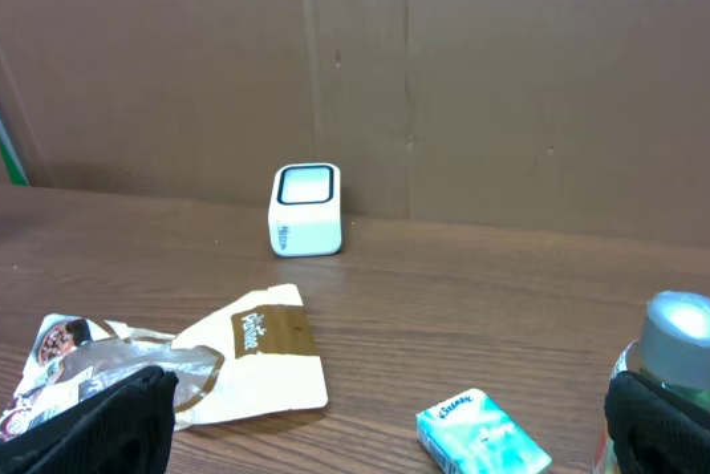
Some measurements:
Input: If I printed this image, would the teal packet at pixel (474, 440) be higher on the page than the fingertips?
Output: no
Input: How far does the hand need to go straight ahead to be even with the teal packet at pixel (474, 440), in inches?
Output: 4.6 in
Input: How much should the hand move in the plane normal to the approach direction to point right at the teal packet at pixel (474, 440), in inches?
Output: 1.8 in to the right / 6.1 in down
